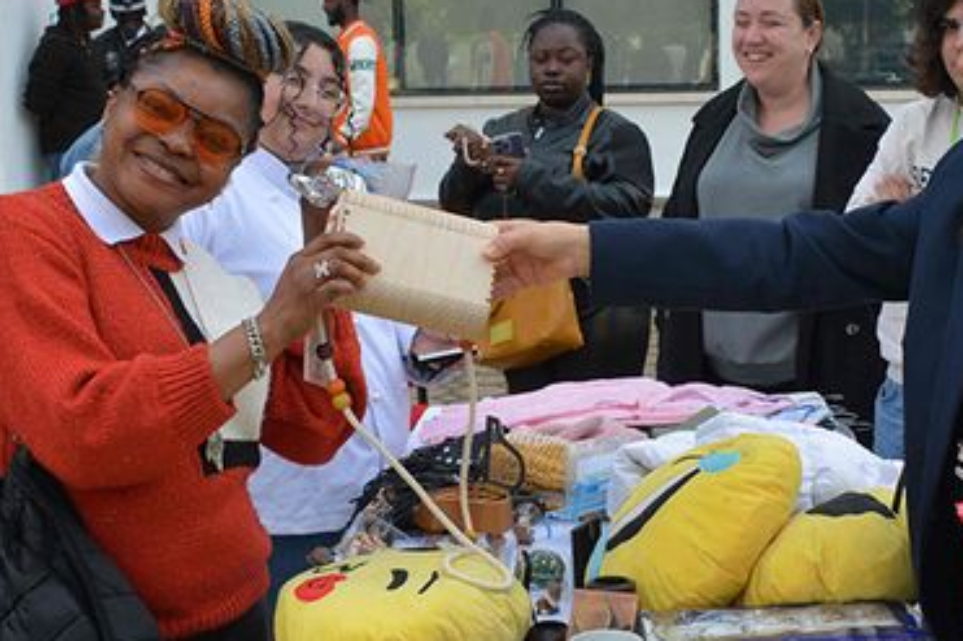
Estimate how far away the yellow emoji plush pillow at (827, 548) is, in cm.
230.5
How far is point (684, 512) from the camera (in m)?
2.363
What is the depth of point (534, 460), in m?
3.134
